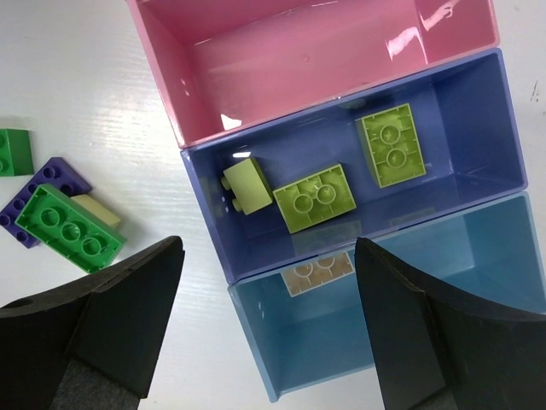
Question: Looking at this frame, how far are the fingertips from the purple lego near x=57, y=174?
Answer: Approximately 0.173 m.

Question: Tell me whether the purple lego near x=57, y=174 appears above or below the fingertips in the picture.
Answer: Above.

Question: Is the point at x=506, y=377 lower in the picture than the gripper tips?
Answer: Yes.

